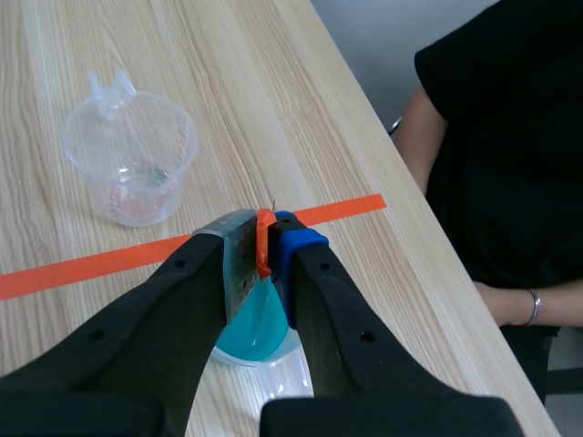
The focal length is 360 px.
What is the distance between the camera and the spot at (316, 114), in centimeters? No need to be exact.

46 cm

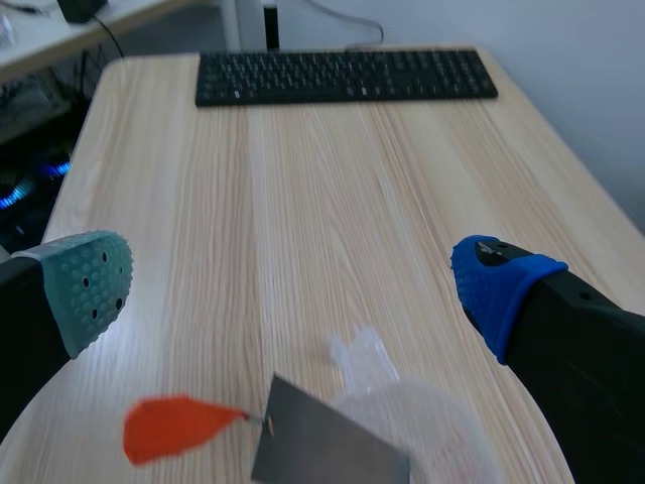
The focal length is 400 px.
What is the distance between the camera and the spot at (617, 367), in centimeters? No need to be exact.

6 cm

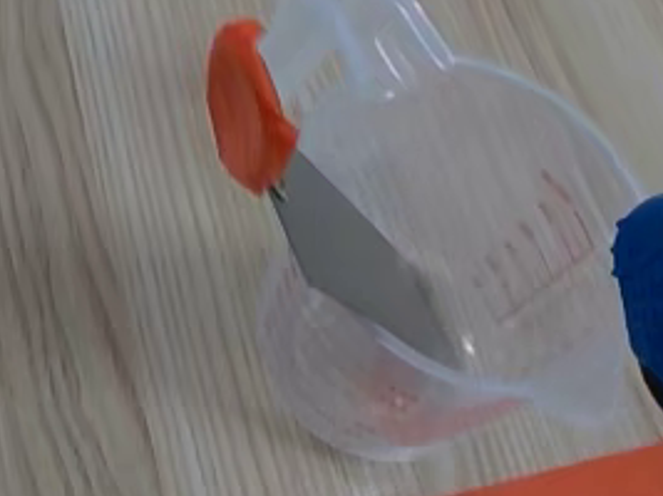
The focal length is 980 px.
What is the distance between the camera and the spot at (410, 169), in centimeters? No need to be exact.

28 cm

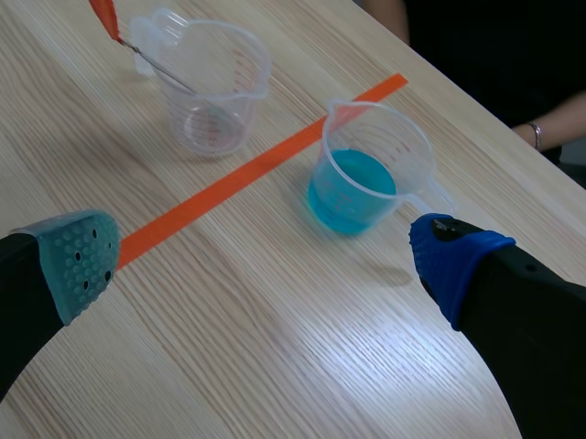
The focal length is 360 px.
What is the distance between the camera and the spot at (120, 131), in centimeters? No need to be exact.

33 cm

